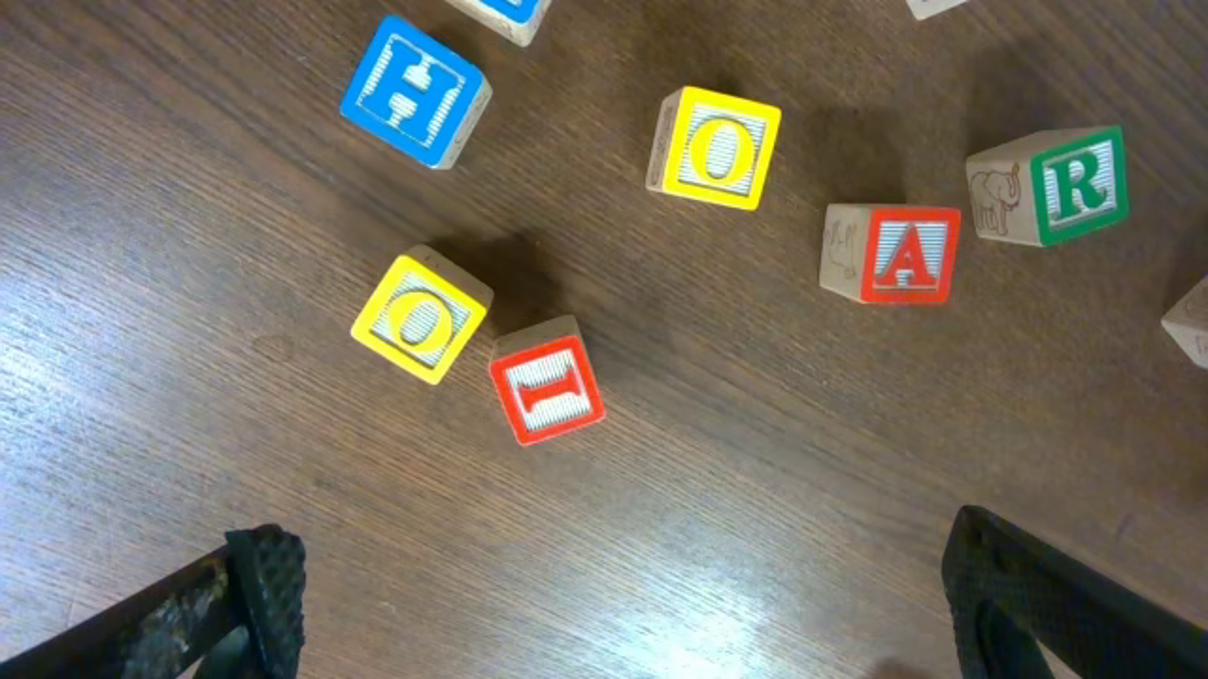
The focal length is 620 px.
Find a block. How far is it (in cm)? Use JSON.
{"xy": [714, 132], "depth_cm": 17.6}
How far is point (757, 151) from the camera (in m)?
0.18
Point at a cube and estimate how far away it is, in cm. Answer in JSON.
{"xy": [1046, 180], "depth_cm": 18.8}
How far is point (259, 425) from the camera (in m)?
0.22
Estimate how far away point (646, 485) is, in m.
0.24
